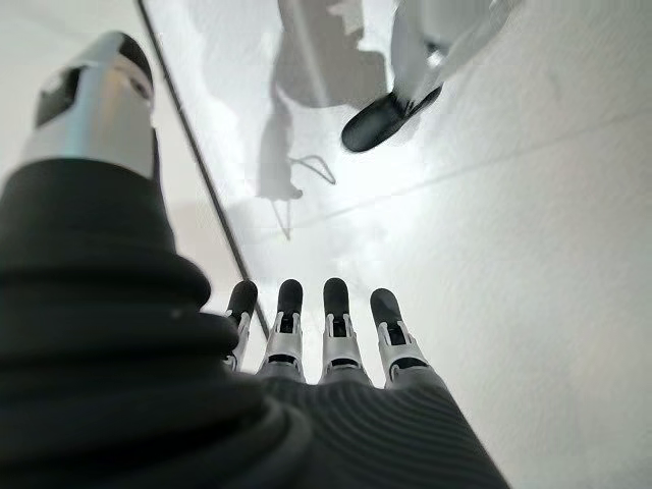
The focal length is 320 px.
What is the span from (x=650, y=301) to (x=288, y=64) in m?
0.780

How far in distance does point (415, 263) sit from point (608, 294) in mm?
351

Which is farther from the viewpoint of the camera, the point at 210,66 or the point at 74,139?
the point at 210,66

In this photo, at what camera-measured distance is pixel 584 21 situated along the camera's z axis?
53.7 cm

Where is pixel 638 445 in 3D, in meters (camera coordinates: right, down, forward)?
(0.642, 0.418, 0.623)

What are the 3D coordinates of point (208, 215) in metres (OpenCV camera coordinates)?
(-0.147, -0.019, 0.493)

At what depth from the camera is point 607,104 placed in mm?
554

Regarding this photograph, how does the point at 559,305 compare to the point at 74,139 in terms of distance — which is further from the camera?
the point at 559,305

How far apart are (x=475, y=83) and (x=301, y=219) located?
381 millimetres

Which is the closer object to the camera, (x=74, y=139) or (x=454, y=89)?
(x=74, y=139)

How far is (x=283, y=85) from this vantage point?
56.7cm

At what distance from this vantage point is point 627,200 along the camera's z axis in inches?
22.65

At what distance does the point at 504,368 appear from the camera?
0.623 m

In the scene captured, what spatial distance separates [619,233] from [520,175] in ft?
0.678

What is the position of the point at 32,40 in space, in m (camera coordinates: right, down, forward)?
(-0.227, -0.157, 0.273)

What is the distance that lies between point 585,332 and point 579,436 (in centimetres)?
20.2

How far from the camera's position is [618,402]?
0.622 meters

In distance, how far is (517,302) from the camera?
1.999ft

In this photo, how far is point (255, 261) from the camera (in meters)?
0.604

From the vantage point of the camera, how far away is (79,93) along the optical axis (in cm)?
6.8

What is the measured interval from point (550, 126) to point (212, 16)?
607mm
